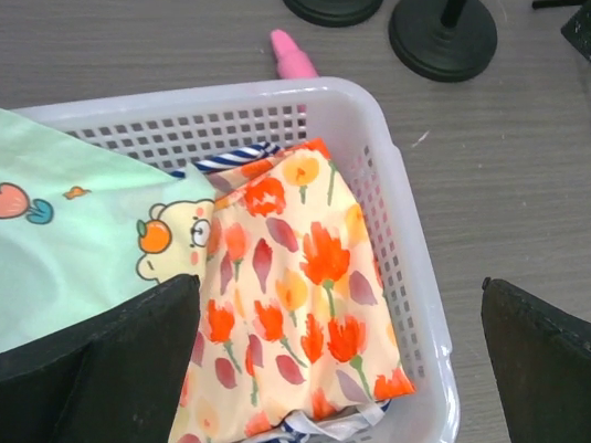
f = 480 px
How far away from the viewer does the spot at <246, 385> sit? 12.6in
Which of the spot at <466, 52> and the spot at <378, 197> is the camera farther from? the spot at <466, 52>
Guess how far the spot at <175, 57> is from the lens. 18.3in
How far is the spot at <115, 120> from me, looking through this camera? 13.1in
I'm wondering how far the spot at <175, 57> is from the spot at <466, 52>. 11.1in
